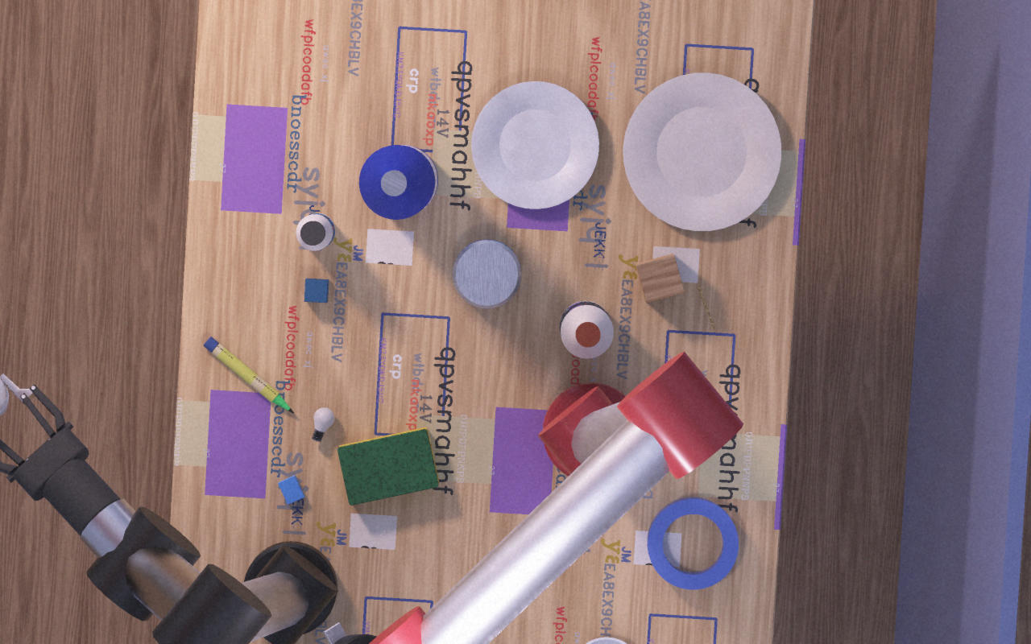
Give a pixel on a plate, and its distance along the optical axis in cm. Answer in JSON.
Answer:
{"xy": [535, 145], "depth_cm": 432.8}

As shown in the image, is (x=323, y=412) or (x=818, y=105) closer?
(x=323, y=412)

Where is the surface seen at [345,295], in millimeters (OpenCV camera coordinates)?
(-212, -33, 4342)

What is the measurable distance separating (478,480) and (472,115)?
1.494 feet

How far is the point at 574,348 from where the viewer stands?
4199 millimetres

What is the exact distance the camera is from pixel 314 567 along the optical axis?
4.278 metres

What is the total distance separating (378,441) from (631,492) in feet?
2.144

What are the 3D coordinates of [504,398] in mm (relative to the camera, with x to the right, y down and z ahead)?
(-14, 95, 4349)

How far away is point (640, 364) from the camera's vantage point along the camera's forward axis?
14.259ft

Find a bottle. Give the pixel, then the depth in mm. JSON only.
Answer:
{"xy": [398, 181], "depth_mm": 4024}

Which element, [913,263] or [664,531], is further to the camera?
[913,263]

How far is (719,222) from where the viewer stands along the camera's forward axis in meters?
4.323

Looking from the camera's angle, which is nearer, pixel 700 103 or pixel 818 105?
pixel 700 103

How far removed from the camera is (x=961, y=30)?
4.929 meters

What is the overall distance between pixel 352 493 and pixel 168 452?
1.010 metres

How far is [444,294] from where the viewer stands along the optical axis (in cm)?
434.2

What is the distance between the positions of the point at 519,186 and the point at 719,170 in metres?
0.249

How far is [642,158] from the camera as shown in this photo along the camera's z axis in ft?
14.180

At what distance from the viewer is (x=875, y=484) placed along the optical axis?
207.88 inches
